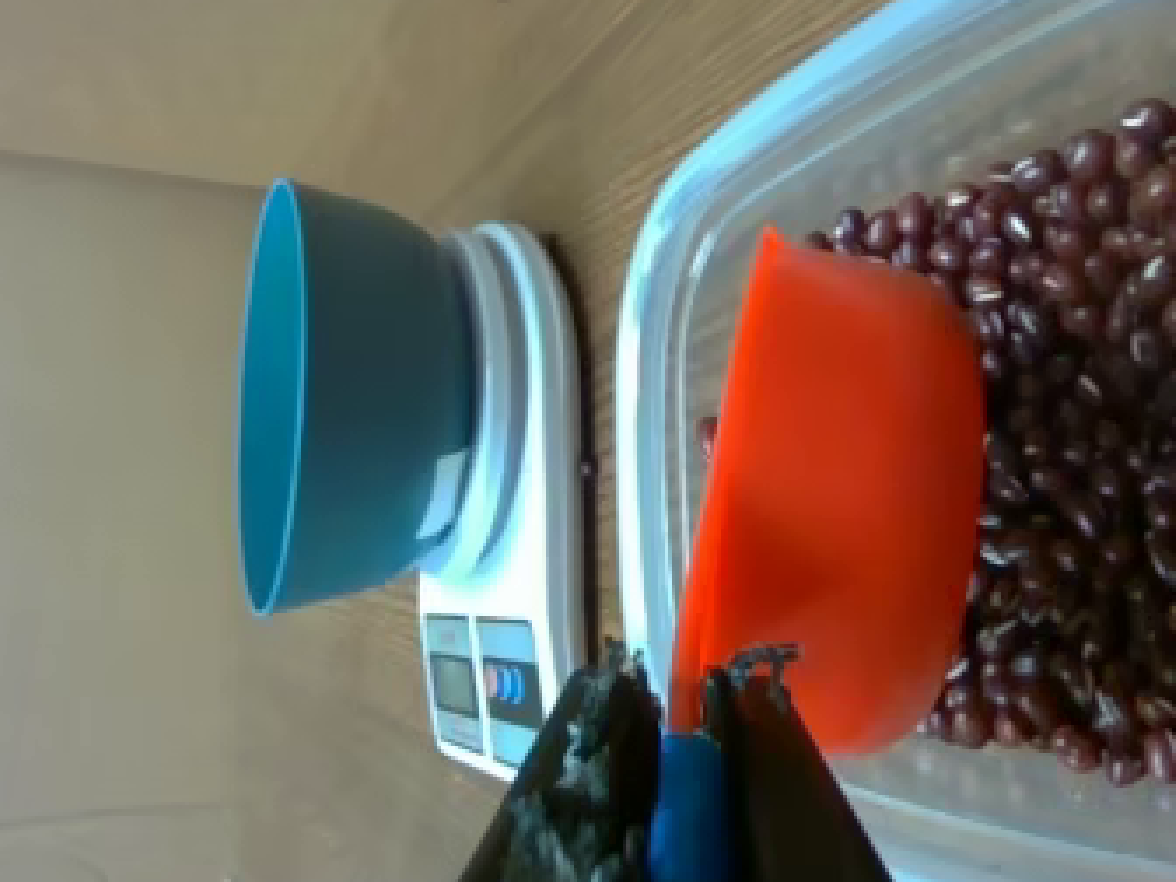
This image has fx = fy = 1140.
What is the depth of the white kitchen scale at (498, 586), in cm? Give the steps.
Actual size ≈ 21.4 cm
Edges: (504, 225), (504, 778)
Size in the image = 778 − 225 = 553 px
Depth = focal length × actual size ÷ size in the image = 1140 × 21.4 ÷ 553 = 44.1 cm
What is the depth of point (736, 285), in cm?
21.7
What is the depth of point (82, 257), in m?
1.104
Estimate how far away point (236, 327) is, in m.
1.174
